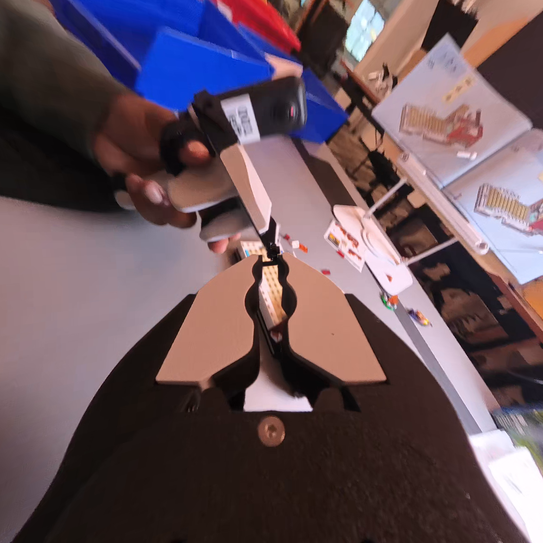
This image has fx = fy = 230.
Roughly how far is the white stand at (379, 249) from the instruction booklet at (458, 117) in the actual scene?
around 24.9 cm
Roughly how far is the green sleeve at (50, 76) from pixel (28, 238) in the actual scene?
around 12.6 cm
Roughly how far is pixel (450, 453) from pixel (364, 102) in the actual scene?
around 253.8 cm
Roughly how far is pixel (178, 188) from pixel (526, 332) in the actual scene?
around 186.4 cm
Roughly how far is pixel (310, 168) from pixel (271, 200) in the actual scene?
around 23.3 cm
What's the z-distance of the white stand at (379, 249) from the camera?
around 50.3 cm
